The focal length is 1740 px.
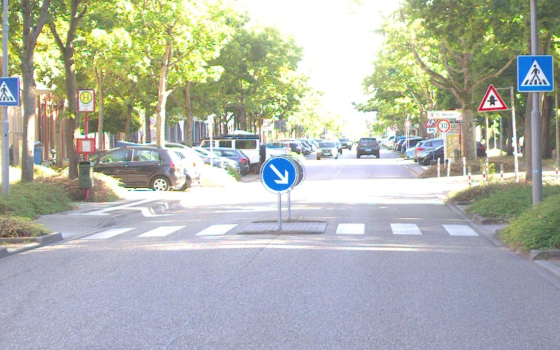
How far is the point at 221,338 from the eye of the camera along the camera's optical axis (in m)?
13.5

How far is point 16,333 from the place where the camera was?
1442cm

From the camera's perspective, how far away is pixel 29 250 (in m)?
26.4

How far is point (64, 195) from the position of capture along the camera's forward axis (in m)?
39.8

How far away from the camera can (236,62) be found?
77.5 m

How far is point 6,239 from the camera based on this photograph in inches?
1131

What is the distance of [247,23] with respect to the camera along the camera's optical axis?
2918 inches

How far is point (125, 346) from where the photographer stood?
13125 mm

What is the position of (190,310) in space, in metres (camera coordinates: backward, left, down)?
(-15.75, 0.80, 1.21)

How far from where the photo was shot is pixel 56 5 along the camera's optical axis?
44631 millimetres
